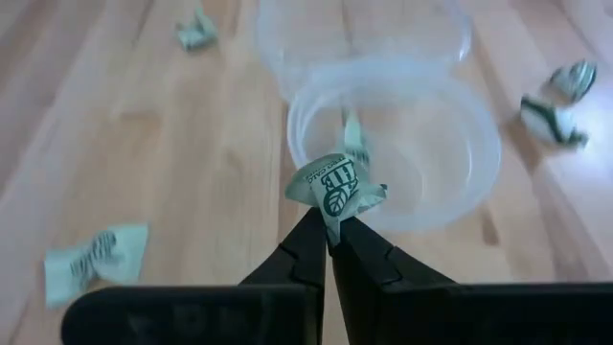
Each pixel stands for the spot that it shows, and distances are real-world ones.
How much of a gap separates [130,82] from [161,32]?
64 millimetres

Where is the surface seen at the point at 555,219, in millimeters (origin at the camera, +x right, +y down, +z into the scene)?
(155, 30, 190)

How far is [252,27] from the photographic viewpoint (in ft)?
0.931

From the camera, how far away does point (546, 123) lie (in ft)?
0.706

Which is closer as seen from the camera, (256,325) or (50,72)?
(256,325)

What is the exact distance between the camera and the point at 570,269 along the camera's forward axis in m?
0.176

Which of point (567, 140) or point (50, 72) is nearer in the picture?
point (567, 140)

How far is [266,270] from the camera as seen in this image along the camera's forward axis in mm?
64

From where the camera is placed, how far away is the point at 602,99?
0.241m

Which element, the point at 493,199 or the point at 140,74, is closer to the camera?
the point at 493,199

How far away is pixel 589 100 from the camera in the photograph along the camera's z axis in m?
0.240

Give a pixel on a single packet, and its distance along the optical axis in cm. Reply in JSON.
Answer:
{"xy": [334, 187], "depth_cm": 9.9}

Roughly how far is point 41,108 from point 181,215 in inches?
5.91

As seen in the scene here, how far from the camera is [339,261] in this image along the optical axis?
0.090 m

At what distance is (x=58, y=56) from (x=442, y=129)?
319 mm

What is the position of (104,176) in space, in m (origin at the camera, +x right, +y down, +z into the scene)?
(-0.132, 0.004, 0.205)

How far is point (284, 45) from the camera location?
271mm

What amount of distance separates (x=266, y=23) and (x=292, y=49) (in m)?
0.043
